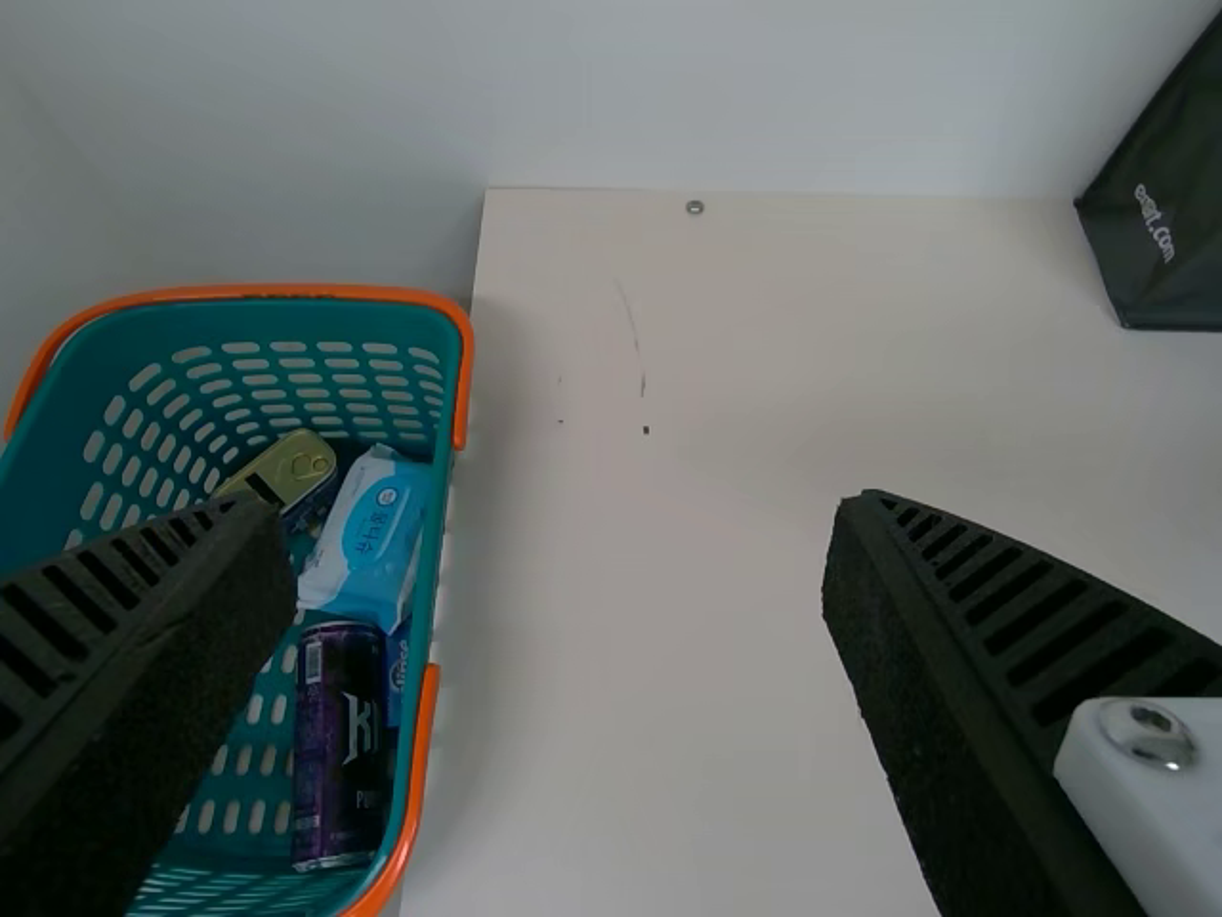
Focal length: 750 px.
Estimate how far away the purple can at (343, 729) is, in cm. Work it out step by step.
True size ≈ 15.5 cm
Endpoints: (337, 867), (348, 619)
Apparent size = sqrt((348 - 337)^2 + (867 - 619)^2) = 248 px
Depth = focal length * true size / apparent size = 750 * 15.5 / 248 = 46.9 cm
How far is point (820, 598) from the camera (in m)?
0.452
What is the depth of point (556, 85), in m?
0.520
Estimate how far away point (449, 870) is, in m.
0.386
